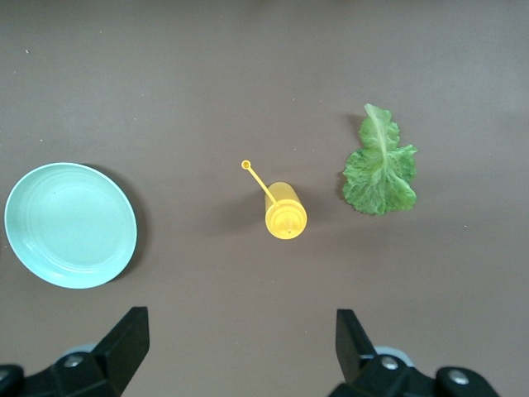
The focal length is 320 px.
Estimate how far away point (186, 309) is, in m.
0.538
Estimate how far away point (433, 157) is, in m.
0.491
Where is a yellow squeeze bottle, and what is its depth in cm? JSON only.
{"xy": [285, 217], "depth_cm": 35.6}
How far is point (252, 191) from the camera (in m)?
0.498
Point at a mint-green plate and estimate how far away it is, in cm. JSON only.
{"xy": [71, 225], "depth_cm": 50.3}
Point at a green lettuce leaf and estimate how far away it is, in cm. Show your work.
Position in the image: (380, 169)
Opposite edges: (379, 107), (379, 214)
Size in the image = 214 − 107 = 107 px
True size ≈ 16.1 cm
Depth = focal length × true size / size in the image = 320 × 16.1 / 107 = 48.1 cm
